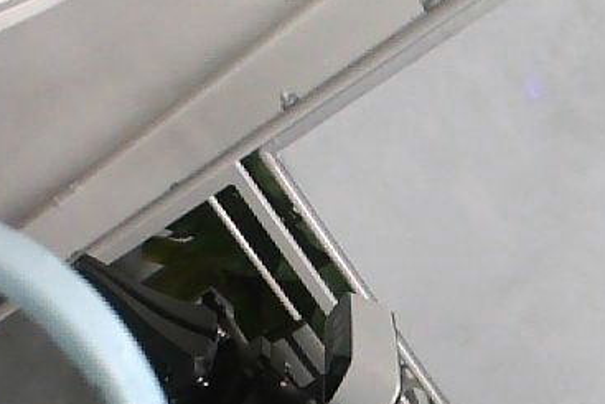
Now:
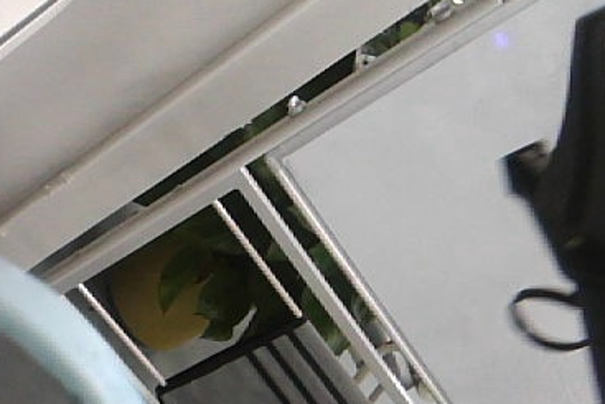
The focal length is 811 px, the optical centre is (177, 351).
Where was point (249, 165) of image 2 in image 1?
[244, 160]
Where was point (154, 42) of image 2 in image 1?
[159, 50]
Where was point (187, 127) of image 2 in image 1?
[193, 137]
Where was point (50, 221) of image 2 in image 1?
[58, 232]
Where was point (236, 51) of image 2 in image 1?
[241, 60]
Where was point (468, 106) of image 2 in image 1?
[464, 94]
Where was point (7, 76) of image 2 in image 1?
[16, 84]
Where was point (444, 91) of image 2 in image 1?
[439, 79]
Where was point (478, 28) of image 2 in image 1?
[472, 13]
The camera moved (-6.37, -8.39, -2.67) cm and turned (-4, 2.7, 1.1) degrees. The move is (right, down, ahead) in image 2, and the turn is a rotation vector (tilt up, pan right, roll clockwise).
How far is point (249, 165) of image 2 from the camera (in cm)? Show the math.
Match in image 1: (244, 160)
Lens distortion: small
With the camera's turn undone = (244, 160) rotated by (4, -2.7, -1.1) degrees = (202, 99)
Disparity in y = 99 - 165 = -66 px
Pixels from centre = 99 - 351 = -252 px
Depth = (focal length · move down - pixels from centre · move ahead) / disparity = (811 · (-8.39) - (-252) · (-2.67)) / (-66) = (-6804.29 - 672.84) / (-66) = -7477.13 / (-66) = 113.3 cm
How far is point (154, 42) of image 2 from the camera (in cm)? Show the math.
Match in image 1: (159, 50)
Lens distortion: small
With the camera's turn undone = (159, 50) rotated by (4, -2.7, -1.1) degrees = (113, -16)
Disparity in y = -16 - 42 = -58 px
Pixels from centre = -16 - 351 = -367 px
Depth = (focal length · move down - pixels from centre · move ahead) / disparity = (811 · (-8.39) - (-367) · (-2.67)) / (-58) = (-6804.29 - 979.89) / (-58) = -7784.18 / (-58) = 134.2 cm
